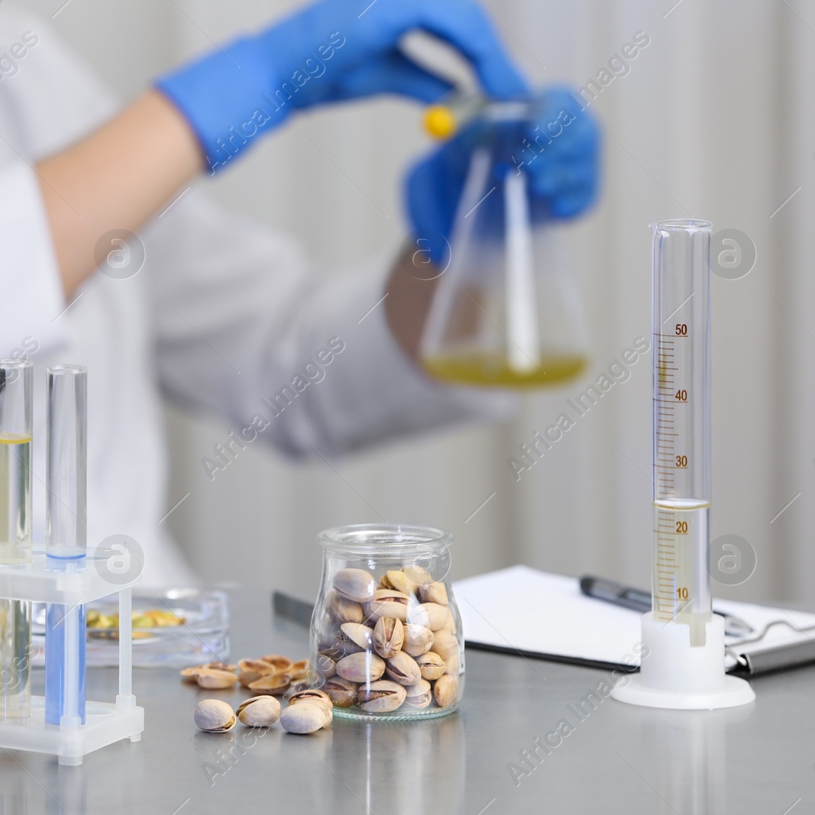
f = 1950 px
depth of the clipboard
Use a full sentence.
The camera sees the clipboard at a depth of 39.1 in.
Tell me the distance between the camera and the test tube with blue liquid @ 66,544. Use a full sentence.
The image puts the test tube with blue liquid @ 66,544 at a depth of 31.7 in.
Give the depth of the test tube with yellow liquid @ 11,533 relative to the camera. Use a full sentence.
The distance between the lens and the test tube with yellow liquid @ 11,533 is 31.7 in.
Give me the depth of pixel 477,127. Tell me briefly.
From the lens, pixel 477,127 is about 58.5 in away.
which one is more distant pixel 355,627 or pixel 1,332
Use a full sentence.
Comparing pixel 355,627 with pixel 1,332, the object at greater depth is pixel 1,332.
